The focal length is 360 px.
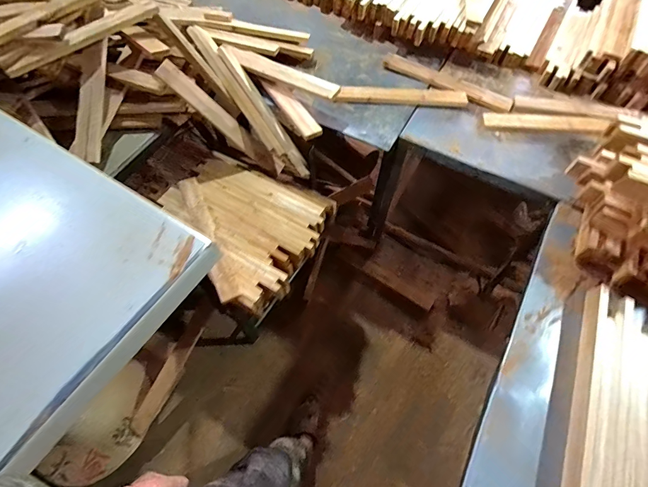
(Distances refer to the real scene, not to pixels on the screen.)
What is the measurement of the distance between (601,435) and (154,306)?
87.3 centimetres

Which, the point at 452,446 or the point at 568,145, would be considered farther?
the point at 452,446

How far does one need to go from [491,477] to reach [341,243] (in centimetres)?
107.1

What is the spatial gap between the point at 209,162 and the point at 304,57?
52.1cm

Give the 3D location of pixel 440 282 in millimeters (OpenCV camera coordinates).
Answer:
(521, 176, 1590)

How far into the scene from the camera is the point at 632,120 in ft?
2.853

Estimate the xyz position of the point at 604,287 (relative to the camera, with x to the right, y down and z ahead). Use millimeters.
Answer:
(679, 106, 861)

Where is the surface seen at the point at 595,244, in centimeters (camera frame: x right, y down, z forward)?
(67.7, 0.2, 88.4)

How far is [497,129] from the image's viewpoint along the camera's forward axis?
116.8cm

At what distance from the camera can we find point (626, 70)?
1167 millimetres

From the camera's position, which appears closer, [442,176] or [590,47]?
[590,47]

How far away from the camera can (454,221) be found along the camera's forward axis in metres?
1.898

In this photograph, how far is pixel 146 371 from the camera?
50.41 inches

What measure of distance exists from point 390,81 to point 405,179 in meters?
0.505

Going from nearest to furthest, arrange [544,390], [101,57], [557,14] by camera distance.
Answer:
[544,390], [101,57], [557,14]

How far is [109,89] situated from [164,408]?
3.609 ft

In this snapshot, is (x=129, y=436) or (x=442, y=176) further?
(x=442, y=176)

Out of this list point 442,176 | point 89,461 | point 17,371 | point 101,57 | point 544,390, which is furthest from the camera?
point 442,176

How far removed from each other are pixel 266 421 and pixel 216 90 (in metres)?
1.217

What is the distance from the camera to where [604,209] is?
894 mm

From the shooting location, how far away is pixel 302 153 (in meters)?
1.246

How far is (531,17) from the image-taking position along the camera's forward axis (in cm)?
147.1

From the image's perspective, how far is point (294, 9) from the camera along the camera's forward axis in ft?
5.036
